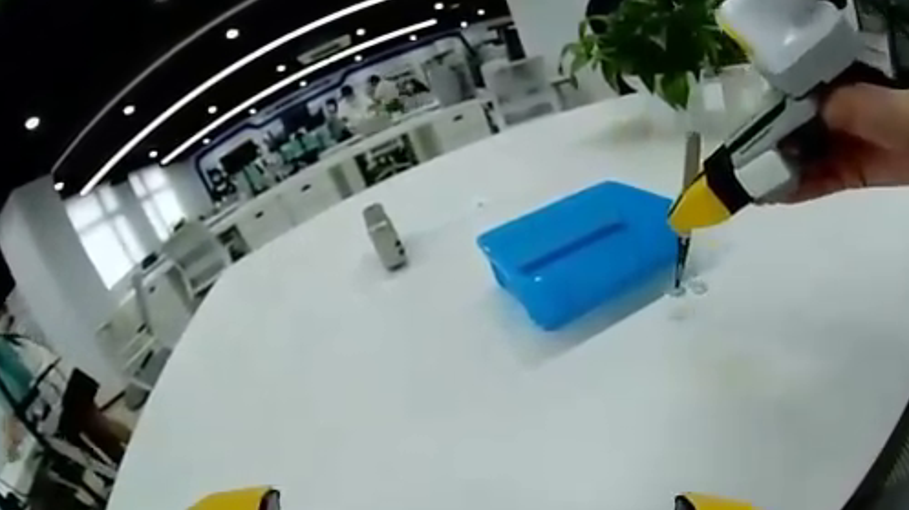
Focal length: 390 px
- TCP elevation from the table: 3.7 in
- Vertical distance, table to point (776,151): 5.5 in
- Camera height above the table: 8.1 in
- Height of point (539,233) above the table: 1.2 in
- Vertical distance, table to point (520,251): 0.8 in
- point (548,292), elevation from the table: 1.5 in
